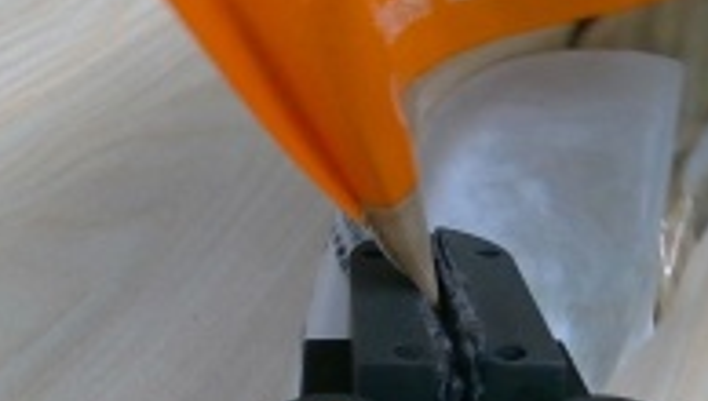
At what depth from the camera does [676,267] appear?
8.47 inches

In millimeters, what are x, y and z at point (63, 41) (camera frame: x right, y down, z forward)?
(-84, -46, 232)

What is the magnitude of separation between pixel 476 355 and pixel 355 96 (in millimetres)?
30

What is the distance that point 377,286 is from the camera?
0.097 m

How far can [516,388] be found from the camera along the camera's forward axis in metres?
0.080

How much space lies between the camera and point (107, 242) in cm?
18.6

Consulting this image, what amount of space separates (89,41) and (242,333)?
109 millimetres

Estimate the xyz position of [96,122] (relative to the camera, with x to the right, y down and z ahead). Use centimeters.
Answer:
(-6.8, -2.1, 21.2)

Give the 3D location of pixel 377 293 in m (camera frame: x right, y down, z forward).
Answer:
(0.003, 0.011, 0.095)

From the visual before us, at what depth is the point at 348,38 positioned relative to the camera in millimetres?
72

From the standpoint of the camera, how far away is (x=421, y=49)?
0.084 meters

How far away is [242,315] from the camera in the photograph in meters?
0.179

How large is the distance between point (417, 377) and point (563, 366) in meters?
0.015

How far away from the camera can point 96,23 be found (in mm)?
241

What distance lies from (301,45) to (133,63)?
17.2 centimetres

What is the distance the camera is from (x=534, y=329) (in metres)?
0.087

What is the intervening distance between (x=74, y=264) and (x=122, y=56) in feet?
0.253
